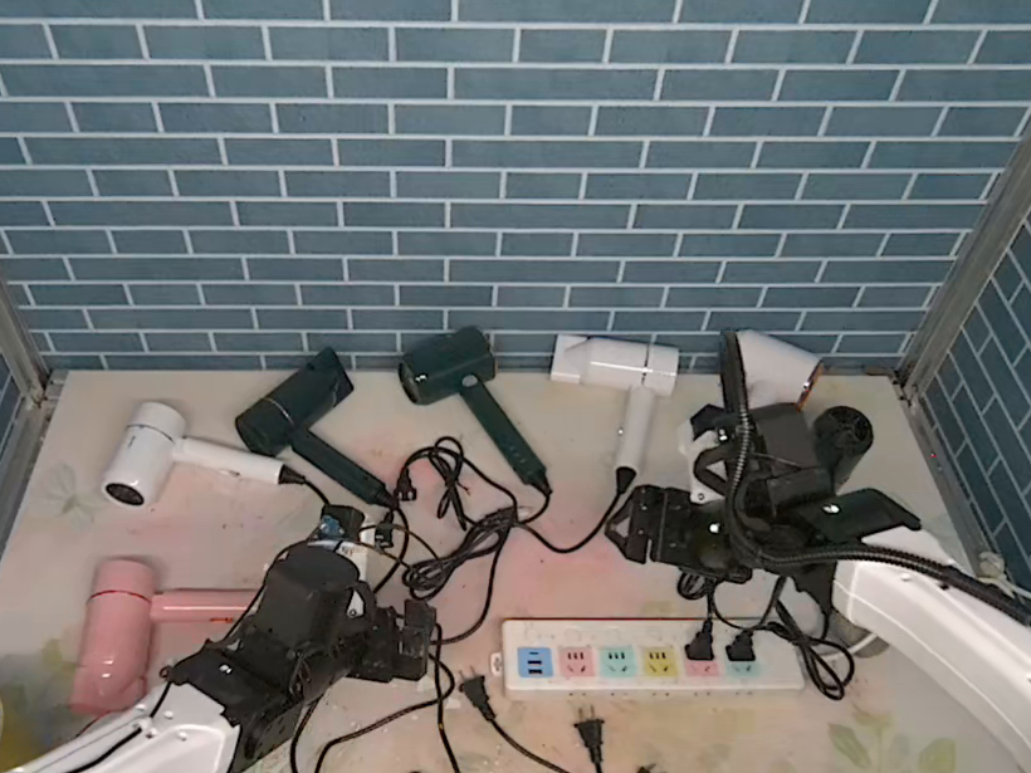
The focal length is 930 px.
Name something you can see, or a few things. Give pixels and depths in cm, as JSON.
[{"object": "dark green slim hair dryer", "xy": [279, 424], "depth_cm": 111.8}]
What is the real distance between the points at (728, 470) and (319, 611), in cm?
32.3
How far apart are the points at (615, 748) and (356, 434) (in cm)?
49.5
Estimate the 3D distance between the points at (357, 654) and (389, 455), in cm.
41.6
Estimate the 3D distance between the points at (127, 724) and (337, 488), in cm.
56.6
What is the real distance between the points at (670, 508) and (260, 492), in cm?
53.0
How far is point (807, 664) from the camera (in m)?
0.92
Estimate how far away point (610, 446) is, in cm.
114.5
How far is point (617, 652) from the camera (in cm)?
94.6
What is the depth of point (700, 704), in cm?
93.5
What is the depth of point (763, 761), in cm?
90.7
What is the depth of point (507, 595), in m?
1.04
